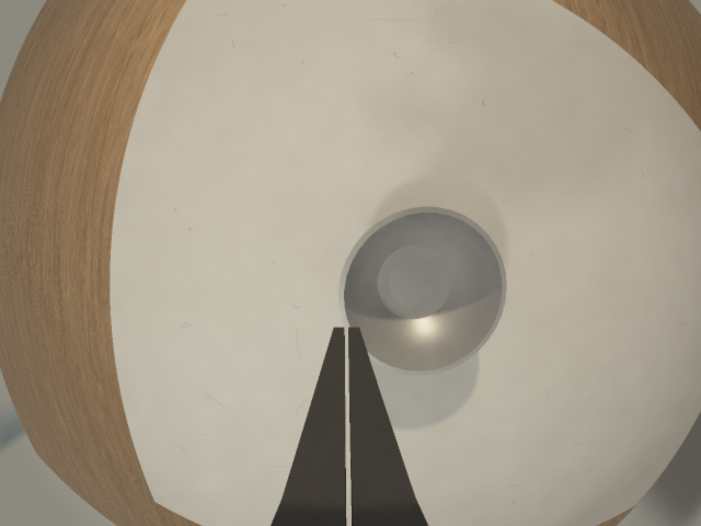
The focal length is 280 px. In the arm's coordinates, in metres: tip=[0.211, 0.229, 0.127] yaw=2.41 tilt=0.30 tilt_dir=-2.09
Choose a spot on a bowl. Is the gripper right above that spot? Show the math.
Bowl: pixel (423, 290)
Spot straight below the gripper: (355, 283)
Gap right in the picture ~ 0.044 m
Gap up in the picture ~ -0.009 m
Picture right, in the arm's axes = (cos(yaw), sin(yaw)) = (cos(2.41), sin(2.41)) = (-0.744, 0.668)
Picture up, in the arm's axes = (-sin(yaw), cos(yaw)) = (-0.668, -0.744)
Move = gap right * picture right + gap up * picture up = 0.044 * (-0.744, 0.668) + (-0.009) * (-0.668, -0.744) = (-0.027, 0.036) m
Target = tip + move = (0.211, 0.229) + (-0.027, 0.036) = (0.184, 0.265) m
Distance to move = sqrt((-0.027)**2 + 0.036**2) = 0.045 m
Lined up (within 0.02 m)? 0.045 >= 0.02, so no
